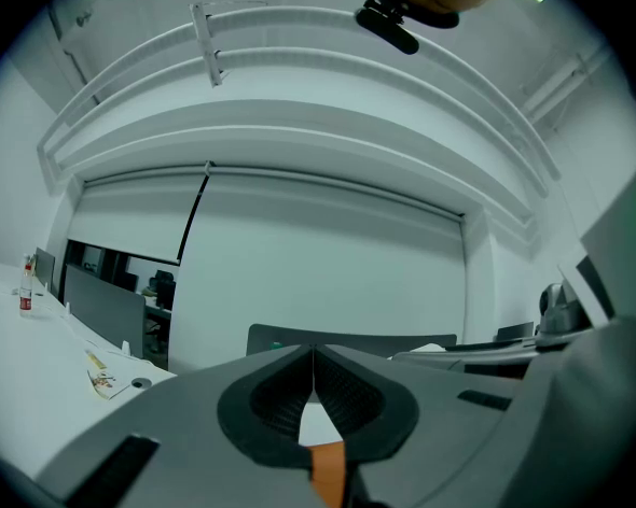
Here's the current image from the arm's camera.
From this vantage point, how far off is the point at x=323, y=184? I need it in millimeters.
941 millimetres
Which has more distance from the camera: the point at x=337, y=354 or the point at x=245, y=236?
the point at x=245, y=236
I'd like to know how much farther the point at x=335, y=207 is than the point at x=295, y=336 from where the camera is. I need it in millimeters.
458 millimetres
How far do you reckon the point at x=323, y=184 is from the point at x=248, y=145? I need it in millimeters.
480 millimetres
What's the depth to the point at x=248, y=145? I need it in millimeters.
760 millimetres
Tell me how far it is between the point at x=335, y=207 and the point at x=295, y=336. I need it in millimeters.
712 millimetres
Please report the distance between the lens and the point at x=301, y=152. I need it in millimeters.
797 millimetres
